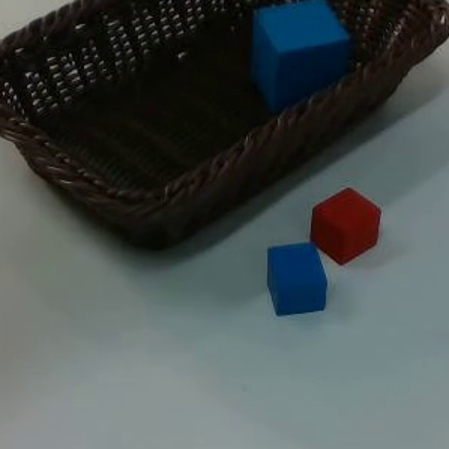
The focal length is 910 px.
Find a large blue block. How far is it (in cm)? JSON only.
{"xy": [298, 53], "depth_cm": 59.0}
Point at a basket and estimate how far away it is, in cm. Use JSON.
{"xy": [89, 174], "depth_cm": 50.7}
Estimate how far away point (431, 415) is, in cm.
47.6
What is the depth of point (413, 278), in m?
0.543
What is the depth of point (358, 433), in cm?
47.0
